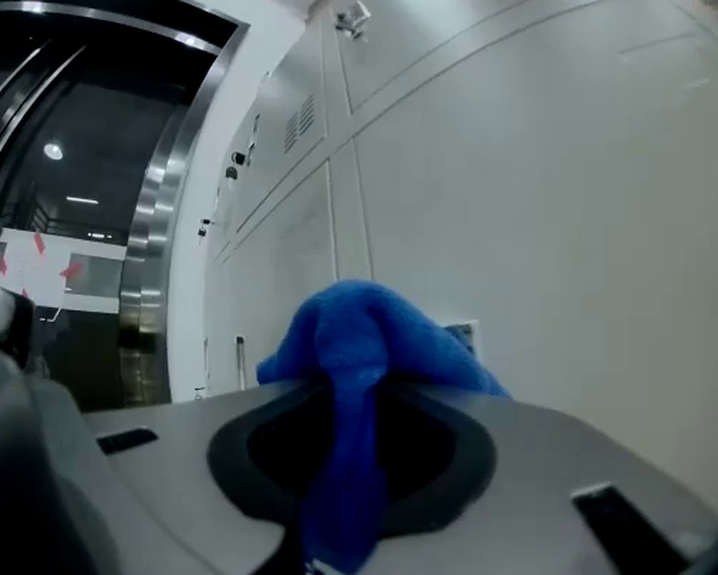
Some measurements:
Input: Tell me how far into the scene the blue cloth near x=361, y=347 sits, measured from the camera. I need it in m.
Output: 0.094 meters
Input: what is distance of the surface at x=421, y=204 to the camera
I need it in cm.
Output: 10.7 centimeters
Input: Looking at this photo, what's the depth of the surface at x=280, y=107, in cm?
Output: 27.3 centimeters
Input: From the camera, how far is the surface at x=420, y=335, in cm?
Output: 9.2 centimeters
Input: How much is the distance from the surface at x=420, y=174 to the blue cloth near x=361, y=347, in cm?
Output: 9.7 centimeters
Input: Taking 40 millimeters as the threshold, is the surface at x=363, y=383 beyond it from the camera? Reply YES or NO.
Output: YES
